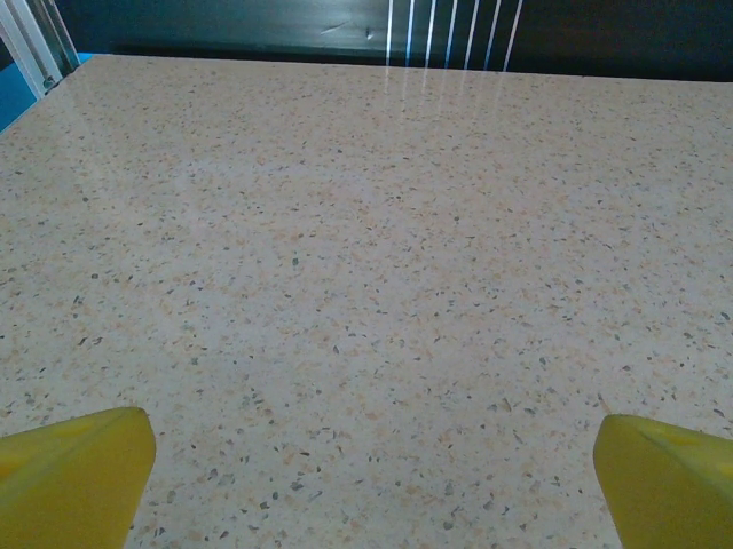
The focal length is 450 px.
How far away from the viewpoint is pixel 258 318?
0.676 ft

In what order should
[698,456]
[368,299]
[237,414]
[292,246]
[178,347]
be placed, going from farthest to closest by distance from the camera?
[292,246]
[368,299]
[178,347]
[237,414]
[698,456]

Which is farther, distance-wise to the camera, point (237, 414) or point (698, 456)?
point (237, 414)

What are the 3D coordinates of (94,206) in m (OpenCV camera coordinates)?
(-0.158, -0.039, 0.257)

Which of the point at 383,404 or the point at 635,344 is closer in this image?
the point at 383,404

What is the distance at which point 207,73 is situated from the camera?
14.93 inches

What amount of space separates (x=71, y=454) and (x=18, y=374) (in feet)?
0.49

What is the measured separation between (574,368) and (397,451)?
0.09m

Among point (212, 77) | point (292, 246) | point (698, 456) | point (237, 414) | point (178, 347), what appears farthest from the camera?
point (212, 77)

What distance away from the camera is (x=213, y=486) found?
0.511ft

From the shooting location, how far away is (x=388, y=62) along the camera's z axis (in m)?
0.42

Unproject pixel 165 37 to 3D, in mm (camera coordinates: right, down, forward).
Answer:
(-191, -226, 420)

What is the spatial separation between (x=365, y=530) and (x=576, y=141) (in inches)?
11.48

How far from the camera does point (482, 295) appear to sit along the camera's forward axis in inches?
8.58

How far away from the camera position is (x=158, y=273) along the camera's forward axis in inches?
8.77

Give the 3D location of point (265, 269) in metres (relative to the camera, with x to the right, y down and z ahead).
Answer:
(-0.051, -0.002, 0.227)

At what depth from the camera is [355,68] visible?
0.39 m

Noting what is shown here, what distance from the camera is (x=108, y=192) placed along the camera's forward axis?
266mm

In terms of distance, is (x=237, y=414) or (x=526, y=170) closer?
(x=237, y=414)

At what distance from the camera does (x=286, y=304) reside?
21.1 cm

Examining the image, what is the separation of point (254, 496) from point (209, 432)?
0.102ft

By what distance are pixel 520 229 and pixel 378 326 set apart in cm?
10.6

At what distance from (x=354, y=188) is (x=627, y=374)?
6.87 inches
